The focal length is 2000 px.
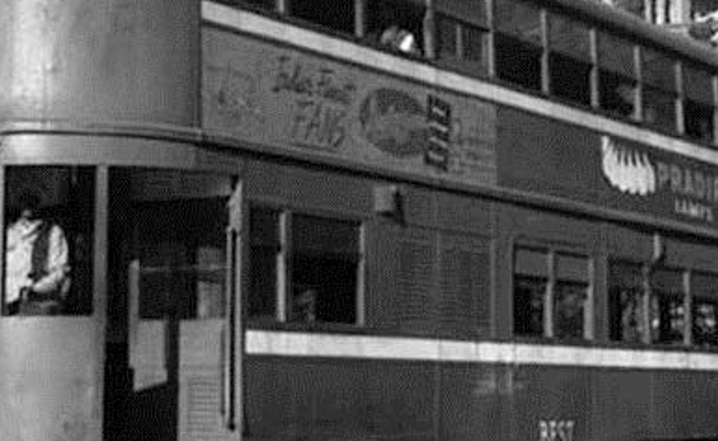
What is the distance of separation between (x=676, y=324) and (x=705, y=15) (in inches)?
2201

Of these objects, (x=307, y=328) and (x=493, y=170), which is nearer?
(x=307, y=328)

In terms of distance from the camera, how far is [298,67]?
1486cm

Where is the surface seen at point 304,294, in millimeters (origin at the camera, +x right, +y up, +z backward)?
(-404, -549, -14828)

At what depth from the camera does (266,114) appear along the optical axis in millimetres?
14561

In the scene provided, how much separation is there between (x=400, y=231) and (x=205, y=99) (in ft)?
8.60

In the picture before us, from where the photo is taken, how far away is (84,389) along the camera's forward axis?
13382 mm

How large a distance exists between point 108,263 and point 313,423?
2105mm

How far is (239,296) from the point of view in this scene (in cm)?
1408

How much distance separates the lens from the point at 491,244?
17368 millimetres

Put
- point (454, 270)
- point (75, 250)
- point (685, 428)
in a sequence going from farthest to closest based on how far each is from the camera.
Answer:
1. point (685, 428)
2. point (454, 270)
3. point (75, 250)

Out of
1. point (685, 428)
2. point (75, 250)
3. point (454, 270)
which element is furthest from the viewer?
point (685, 428)

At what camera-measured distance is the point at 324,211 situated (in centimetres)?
1509

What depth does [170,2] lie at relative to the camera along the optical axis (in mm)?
13842

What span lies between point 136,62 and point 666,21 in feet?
200

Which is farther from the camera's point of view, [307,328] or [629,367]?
[629,367]

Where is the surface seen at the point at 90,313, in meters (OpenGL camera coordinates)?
(-1.80, -0.62, -13.56)

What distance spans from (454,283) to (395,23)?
2.29 metres

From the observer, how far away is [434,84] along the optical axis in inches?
653

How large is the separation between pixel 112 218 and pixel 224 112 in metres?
1.14

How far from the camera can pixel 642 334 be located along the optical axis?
792 inches

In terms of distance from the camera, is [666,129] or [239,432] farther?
[666,129]

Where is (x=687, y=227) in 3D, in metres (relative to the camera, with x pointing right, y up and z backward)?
(3.48, -0.08, -21.12)
